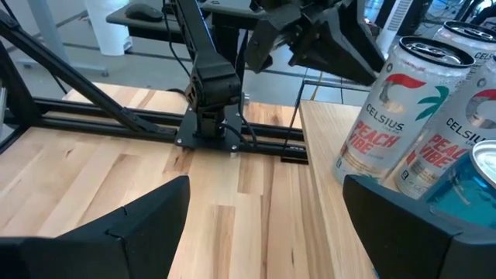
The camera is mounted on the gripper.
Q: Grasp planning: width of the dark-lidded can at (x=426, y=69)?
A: about 5 centimetres
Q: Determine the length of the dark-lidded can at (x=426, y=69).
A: about 16 centimetres
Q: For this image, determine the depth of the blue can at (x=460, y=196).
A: about 14 centimetres
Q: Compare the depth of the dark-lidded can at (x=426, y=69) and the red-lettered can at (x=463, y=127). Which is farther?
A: the red-lettered can
